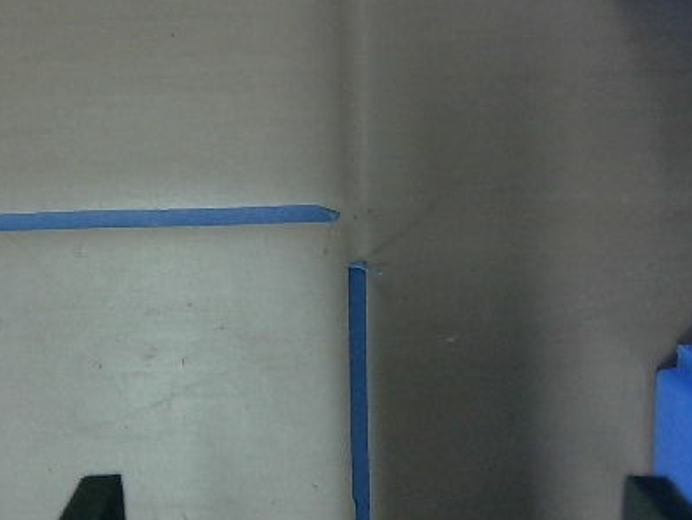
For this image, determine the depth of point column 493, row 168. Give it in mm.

456 mm

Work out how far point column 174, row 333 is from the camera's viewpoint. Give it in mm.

469 mm

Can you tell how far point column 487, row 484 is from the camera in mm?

482 mm

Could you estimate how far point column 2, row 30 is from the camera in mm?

444 mm

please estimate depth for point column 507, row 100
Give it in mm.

451 mm

